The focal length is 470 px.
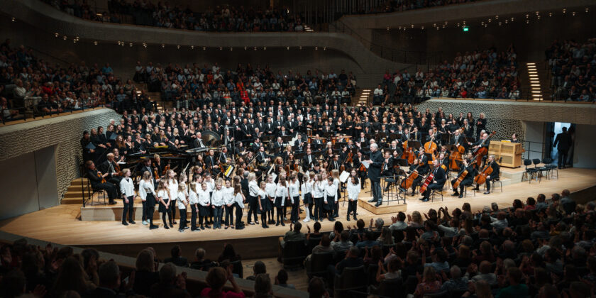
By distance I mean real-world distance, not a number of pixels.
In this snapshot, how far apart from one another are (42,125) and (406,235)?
10766 millimetres

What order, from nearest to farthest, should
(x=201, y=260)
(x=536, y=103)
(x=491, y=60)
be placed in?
(x=201, y=260), (x=536, y=103), (x=491, y=60)

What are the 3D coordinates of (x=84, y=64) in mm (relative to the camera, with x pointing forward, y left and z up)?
(22531, 10156, 4005)

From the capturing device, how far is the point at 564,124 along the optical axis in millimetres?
18844

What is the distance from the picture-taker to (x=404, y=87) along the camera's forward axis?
23219 mm

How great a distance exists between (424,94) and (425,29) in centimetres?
806

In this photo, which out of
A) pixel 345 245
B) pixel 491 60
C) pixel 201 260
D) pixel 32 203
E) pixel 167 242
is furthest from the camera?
pixel 491 60

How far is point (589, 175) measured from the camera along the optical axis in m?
16.5

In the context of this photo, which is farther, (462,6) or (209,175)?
(462,6)

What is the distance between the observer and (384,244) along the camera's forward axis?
8.12 metres

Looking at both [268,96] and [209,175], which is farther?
[268,96]

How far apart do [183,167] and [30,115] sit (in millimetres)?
4518

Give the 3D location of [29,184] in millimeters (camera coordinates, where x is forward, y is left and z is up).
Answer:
(13734, 7798, -1040)

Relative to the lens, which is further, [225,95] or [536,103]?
[225,95]

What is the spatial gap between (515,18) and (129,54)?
20072mm

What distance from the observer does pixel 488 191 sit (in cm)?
1463

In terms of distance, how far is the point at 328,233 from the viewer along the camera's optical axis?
368 inches

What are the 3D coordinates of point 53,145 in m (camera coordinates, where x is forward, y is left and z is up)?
(14.30, 7.39, 0.12)

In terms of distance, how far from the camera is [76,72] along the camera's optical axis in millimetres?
19844

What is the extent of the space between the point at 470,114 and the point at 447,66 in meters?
6.10

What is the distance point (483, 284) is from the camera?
4746 millimetres

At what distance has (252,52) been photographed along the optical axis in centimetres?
2919

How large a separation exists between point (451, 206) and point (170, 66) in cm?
1661
